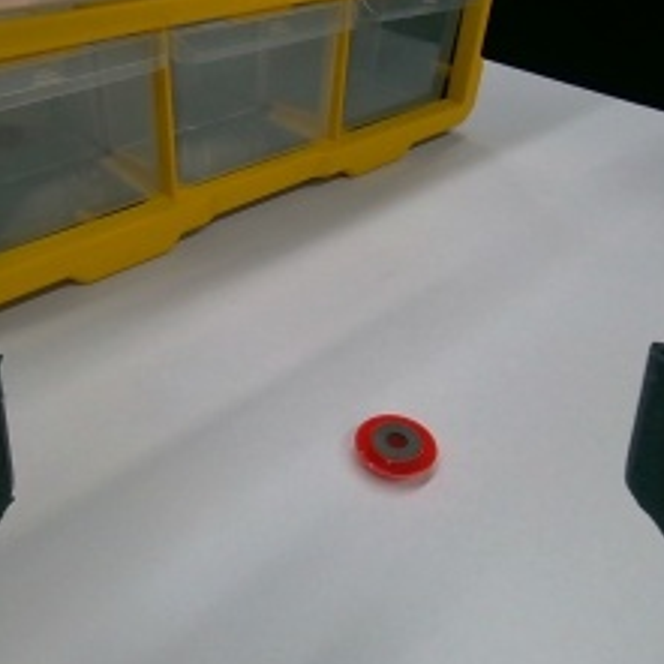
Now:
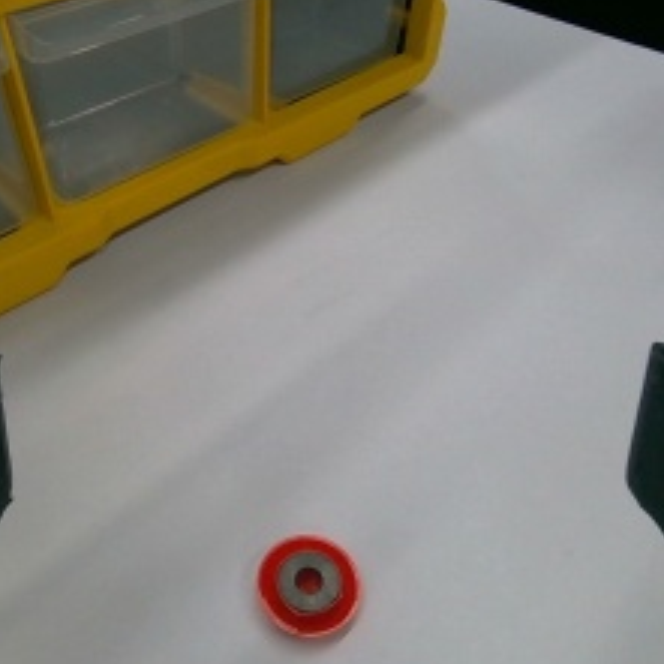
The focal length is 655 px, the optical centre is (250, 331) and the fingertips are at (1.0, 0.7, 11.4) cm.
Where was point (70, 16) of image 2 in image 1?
[210, 33]
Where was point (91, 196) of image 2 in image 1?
[202, 182]
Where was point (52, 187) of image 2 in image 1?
[176, 170]
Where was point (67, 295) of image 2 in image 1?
[177, 260]
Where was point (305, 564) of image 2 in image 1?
[393, 430]
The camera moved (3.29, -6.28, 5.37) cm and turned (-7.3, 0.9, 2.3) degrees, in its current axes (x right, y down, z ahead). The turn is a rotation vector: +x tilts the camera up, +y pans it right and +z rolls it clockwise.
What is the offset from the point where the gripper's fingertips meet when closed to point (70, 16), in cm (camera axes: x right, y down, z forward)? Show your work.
Match in image 1: (210, 33)
Lens distortion: small
With the camera's turn undone = (210, 33) rotated by (7.3, -0.9, -2.3) degrees = (182, -73)
Parallax in x = 182 − 70 = 112 px
Pixels from centre = 182 − 250 = -68 px
Depth = (focal length × move right − pixels from centre × move ahead) / parallax = (655 × 3.29 − (-68) × 5.37) / 112 = (2154.95 − (-365.16)) / 112 = 2520.11 / 112 = 22.5 cm
Right of the camera = (x − centre x) × depth / focal length = (70 − 250) × 22.5 / 655 = -6.2 cm
Down from the camera = (y − centre y) × depth / focal length = (16 − 331) × 22.5 / 655 = -10.8 cm
From the fingertips = (right, down, depth) − fingertips = (-6.2, -10.8, 22.5) − (1.0, 0.7, 11.4) = (-7.2, -11.5, 11.1) cm
If I closed now, would that point be between the fingertips? no
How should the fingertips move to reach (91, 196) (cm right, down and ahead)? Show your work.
Match in image 1: (202, 182)
Lens distortion: small
With the camera's turn undone = (202, 182) rotated by (7.3, -0.9, -2.3) degrees = (182, 93)
Parallax in y = 93 − 196 = -103 px
Pixels from centre = 93 − 331 = -238 px
Depth = (focal length × move down − pixels from centre × move ahead) / parallax = (655 × (-6.28) − (-238) × 5.37) / (-103) = (-4113.4 − (-1278.06)) / (-103) = -2835.34 / (-103) = 27.5 cm
Right of the camera = (x − centre x) × depth / focal length = (91 − 250) × 27.5 / 655 = -6.7 cm
Down from the camera = (y − centre y) × depth / focal length = (196 − 331) × 27.5 / 655 = -5.7 cm
From the fingertips = (right, down, depth) − fingertips = (-6.7, -5.7, 27.5) − (1.0, 0.7, 11.4) = (-7.7, -6.4, 16.1) cm
If I closed now, would that point be between the fingertips? no
